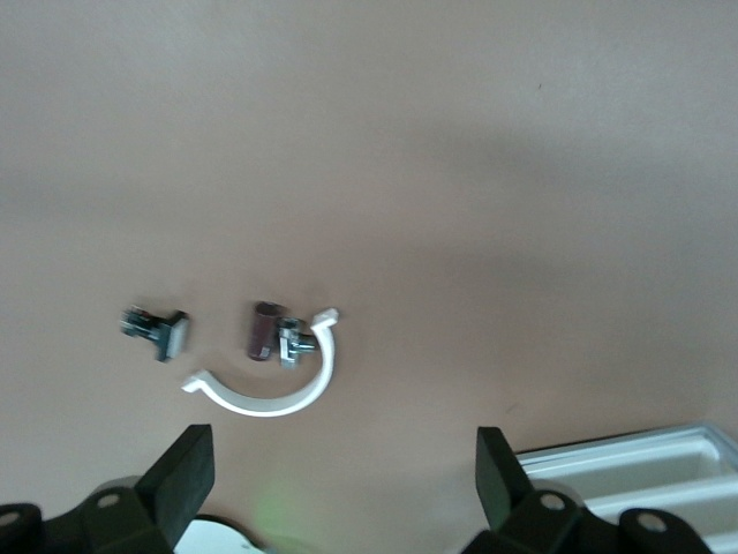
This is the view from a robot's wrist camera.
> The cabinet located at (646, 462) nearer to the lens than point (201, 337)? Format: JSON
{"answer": false}
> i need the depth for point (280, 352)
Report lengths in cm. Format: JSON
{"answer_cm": 50.9}
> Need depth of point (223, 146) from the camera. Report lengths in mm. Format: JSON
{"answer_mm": 426}
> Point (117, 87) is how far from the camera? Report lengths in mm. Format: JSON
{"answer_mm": 399}
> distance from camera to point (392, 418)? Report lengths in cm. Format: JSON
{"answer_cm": 57.4}
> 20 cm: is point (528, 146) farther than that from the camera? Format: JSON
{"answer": true}
